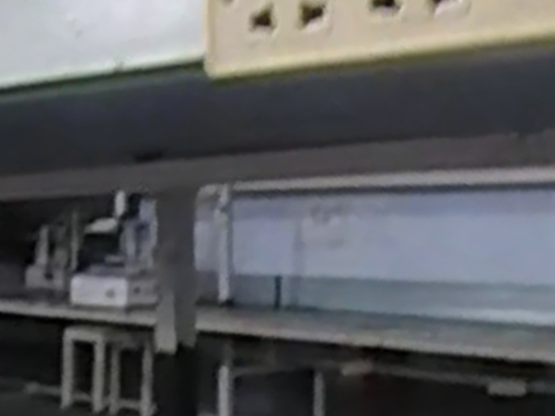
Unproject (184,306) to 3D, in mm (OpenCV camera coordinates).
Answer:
(-132, 140, 1706)

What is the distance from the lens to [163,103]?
5.420ft

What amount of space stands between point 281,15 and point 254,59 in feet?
0.049

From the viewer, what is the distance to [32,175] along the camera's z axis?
1.774 meters

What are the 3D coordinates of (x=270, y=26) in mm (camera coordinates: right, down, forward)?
(-2, -52, 343)

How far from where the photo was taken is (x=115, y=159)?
172.6 centimetres

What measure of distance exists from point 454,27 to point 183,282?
4.609 feet

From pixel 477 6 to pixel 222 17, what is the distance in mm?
91

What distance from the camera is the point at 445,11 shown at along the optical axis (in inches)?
11.72

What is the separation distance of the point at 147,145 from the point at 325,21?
138.4 cm

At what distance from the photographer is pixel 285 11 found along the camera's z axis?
13.24 inches

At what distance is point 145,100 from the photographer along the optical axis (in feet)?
5.385

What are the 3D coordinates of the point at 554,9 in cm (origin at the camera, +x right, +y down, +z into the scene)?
(6.4, -4.6, 27.5)

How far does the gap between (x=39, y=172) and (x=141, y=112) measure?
0.213 m

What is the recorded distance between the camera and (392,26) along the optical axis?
0.311m

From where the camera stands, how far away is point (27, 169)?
5.768 ft

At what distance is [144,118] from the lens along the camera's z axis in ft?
5.467
